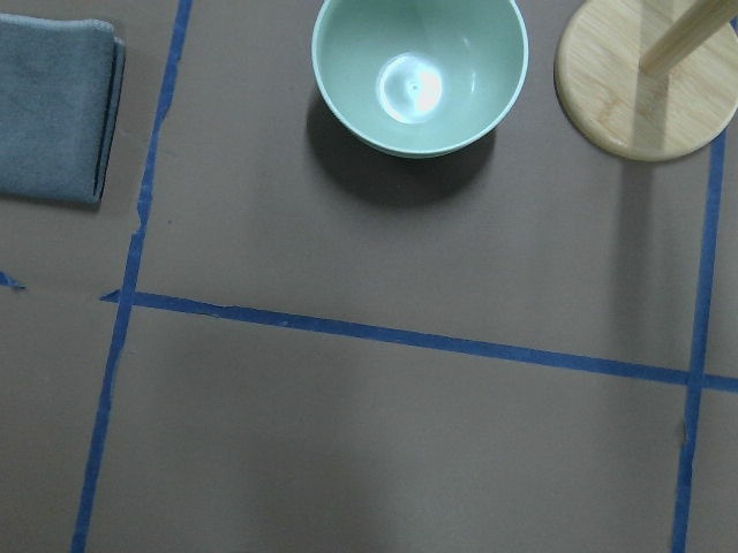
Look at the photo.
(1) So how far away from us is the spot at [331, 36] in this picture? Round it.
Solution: 35 centimeters
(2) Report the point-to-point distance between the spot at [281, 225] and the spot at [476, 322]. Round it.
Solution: 15 centimeters
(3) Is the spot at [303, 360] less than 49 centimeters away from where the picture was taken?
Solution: yes
